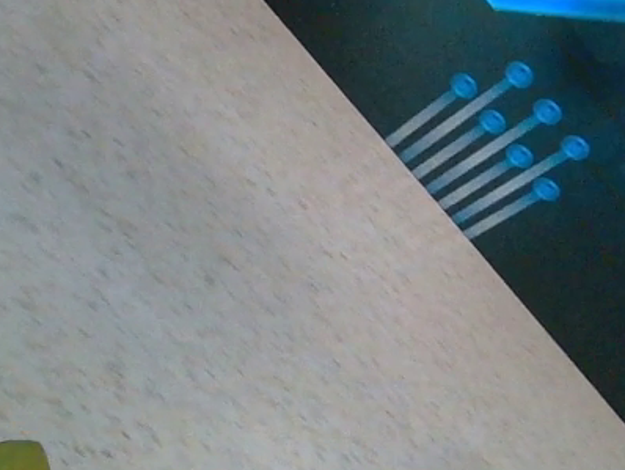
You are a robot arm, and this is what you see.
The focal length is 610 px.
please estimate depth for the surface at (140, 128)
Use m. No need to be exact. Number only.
0.37
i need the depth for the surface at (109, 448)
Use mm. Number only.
270
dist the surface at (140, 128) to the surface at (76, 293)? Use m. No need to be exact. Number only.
0.12
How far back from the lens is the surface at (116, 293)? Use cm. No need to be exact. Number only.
31
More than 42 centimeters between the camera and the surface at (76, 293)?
No.
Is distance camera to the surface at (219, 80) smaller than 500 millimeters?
Yes.
